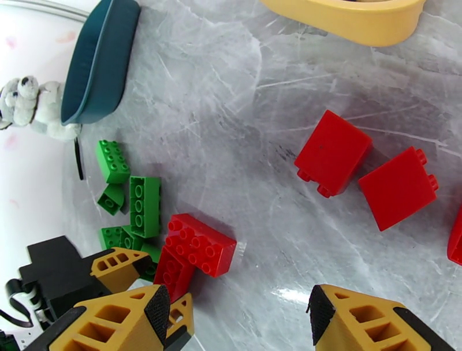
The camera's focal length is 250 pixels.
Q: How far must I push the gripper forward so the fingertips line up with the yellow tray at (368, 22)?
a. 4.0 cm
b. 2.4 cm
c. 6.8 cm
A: c.
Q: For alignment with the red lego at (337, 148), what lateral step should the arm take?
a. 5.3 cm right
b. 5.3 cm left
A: a.
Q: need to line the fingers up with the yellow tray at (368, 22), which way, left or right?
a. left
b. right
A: b.
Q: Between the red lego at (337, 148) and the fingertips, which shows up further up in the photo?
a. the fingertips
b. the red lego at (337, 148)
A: b.
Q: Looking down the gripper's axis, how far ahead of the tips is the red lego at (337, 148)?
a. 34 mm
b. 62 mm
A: b.
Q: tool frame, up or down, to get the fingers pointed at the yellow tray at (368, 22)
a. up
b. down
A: a.
